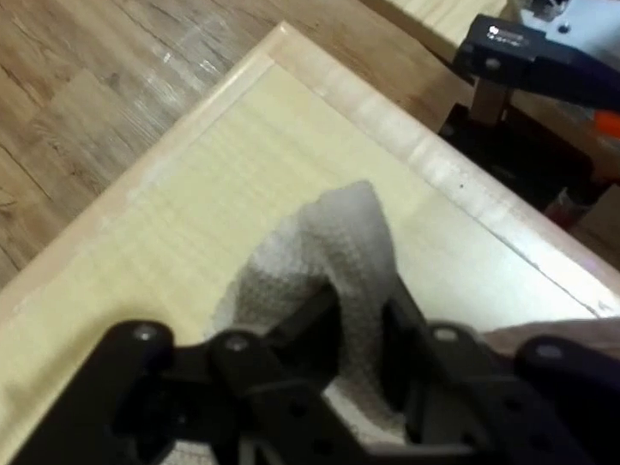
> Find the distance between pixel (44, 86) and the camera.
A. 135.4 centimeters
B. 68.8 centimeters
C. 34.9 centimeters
A
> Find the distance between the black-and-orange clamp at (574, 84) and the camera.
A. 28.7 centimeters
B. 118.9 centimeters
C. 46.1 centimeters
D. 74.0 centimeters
A
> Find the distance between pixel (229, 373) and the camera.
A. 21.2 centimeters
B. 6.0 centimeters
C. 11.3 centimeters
C
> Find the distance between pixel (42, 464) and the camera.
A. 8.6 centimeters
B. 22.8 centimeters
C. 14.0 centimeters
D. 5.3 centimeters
A
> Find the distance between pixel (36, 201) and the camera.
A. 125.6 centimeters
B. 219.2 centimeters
A
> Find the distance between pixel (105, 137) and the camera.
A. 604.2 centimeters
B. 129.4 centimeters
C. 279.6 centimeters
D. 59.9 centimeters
B
